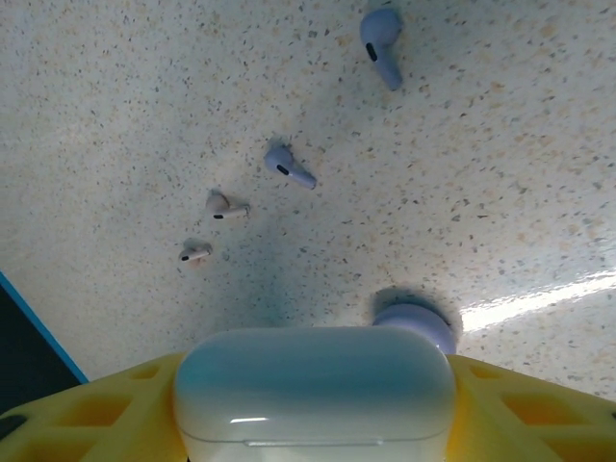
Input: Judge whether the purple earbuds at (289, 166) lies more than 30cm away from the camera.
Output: Nope.
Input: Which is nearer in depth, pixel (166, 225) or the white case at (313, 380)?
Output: The white case at (313, 380).
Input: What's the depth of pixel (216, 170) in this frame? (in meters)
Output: 0.252m.
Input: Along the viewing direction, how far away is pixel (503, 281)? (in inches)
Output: 7.3in.
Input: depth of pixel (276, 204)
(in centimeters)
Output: 23.8cm.
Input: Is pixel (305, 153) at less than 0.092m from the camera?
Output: Nope.
